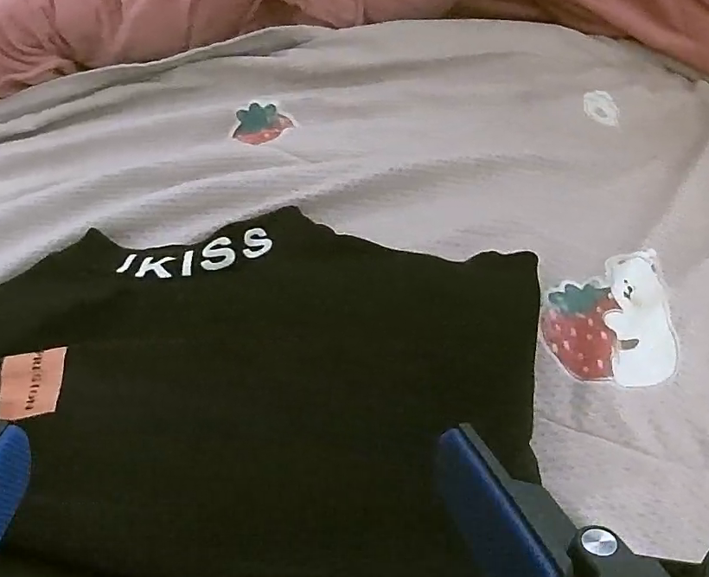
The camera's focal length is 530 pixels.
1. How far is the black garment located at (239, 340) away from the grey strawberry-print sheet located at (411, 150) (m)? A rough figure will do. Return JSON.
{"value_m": 0.19}
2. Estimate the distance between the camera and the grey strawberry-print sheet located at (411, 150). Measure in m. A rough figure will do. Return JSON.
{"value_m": 0.36}
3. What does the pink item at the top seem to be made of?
It seems to be made of soft fabric.
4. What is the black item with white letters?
It looks like a black garment laid flat.
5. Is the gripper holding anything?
No, its jaws are open and don't seem to be gripping anything.
